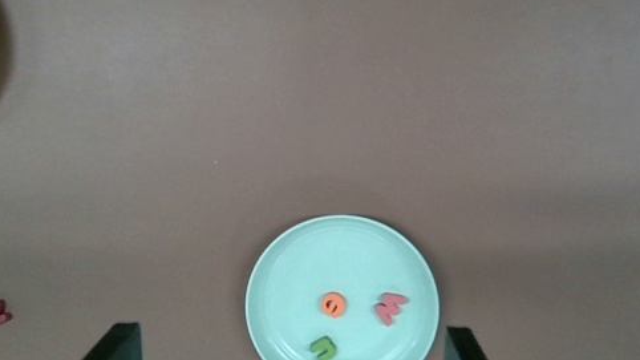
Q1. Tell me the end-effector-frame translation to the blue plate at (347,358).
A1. Right 1.2 inches / down 8.1 inches / forward 14.3 inches

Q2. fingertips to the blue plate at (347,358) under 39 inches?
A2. Yes

